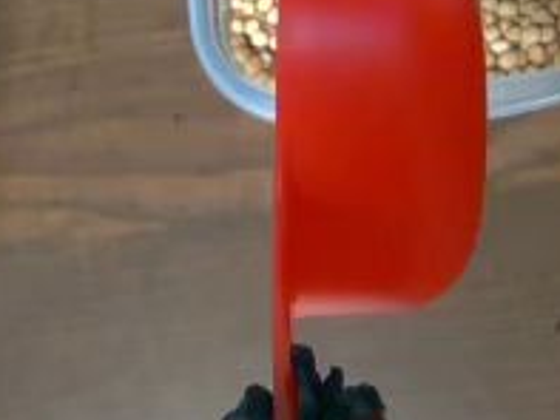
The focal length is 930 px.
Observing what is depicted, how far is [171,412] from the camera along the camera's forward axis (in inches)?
15.11

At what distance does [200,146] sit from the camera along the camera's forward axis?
397 millimetres

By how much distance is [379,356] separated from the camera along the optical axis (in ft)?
1.222

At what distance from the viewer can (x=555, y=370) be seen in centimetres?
36.0

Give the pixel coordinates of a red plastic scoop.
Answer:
(379, 120)

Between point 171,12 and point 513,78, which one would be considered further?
point 171,12

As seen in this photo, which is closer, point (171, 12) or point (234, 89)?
point (234, 89)

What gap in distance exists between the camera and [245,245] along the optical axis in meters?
0.388

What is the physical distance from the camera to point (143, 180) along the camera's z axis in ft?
1.308

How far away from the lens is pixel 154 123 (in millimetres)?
401

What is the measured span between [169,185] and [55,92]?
0.070 metres

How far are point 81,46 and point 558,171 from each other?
8.43 inches

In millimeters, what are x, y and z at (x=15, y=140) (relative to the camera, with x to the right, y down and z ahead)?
(-118, -32, 411)

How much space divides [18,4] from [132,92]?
7.3cm

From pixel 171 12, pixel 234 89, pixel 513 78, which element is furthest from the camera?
pixel 171 12

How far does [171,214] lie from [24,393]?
0.321ft

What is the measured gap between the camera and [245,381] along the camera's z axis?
1.246 feet

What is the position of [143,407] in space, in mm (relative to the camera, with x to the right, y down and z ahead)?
(-56, 81, 386)
